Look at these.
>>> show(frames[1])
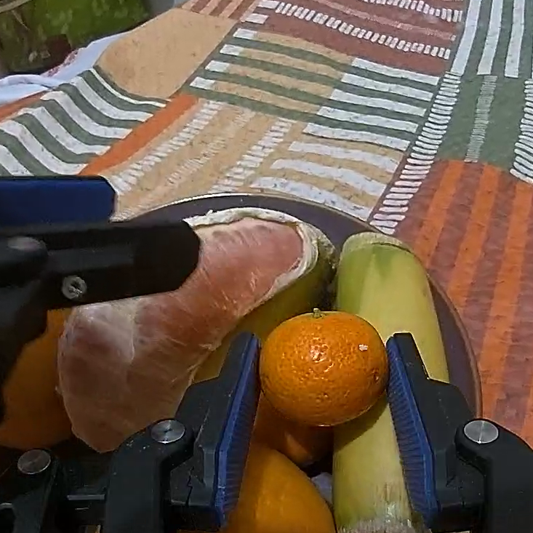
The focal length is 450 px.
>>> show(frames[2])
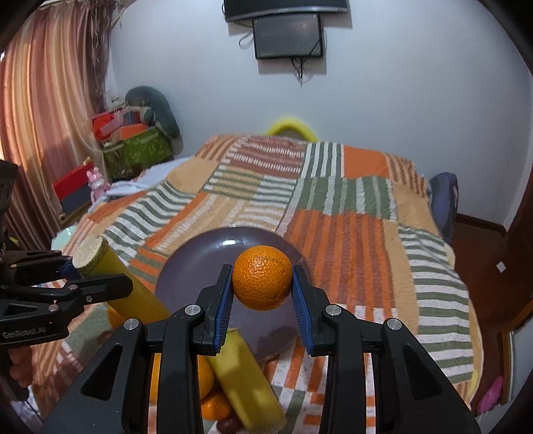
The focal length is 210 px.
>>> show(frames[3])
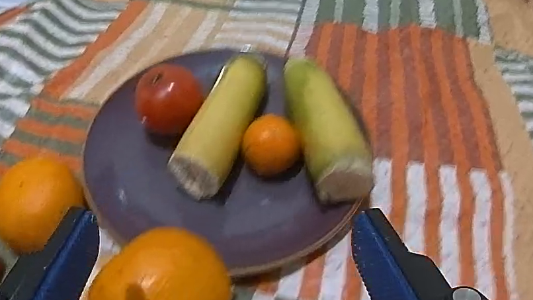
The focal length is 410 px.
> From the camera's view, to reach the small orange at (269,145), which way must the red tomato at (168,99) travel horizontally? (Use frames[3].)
right
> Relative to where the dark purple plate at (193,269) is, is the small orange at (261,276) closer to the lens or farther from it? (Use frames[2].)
closer
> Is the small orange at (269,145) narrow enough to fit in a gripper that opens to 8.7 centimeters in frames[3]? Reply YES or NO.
YES
